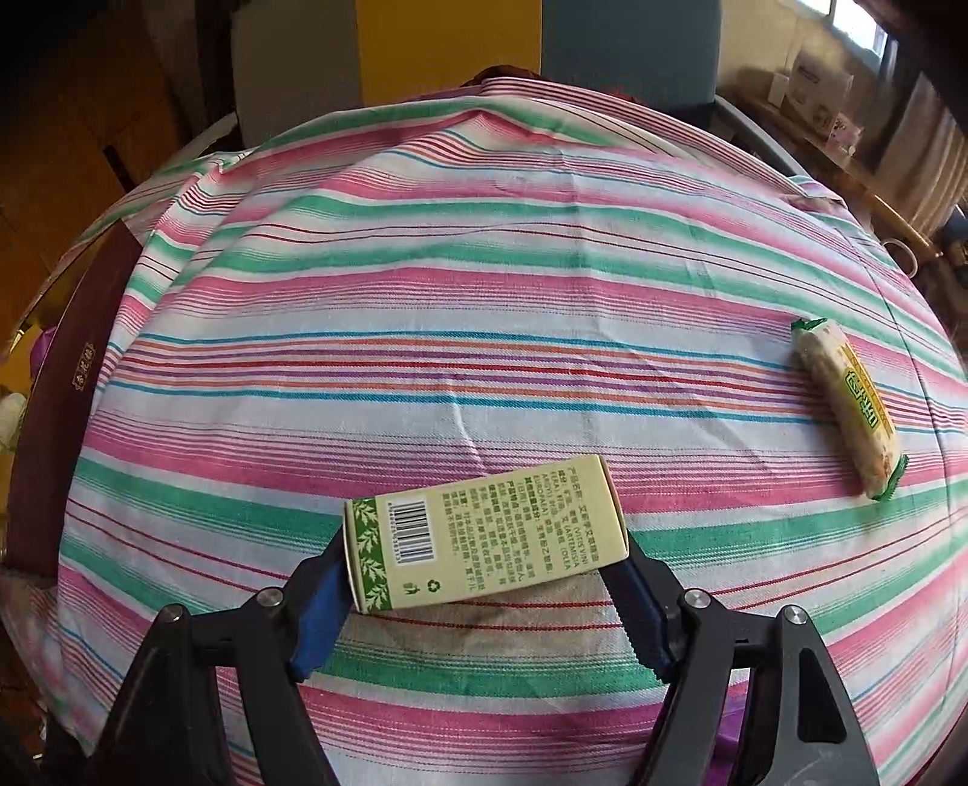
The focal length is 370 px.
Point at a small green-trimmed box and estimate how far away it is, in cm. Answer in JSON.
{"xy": [484, 551], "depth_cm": 8.5}
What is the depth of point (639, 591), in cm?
7.8
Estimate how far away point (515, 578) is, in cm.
8.3
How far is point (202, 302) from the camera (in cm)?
15.3
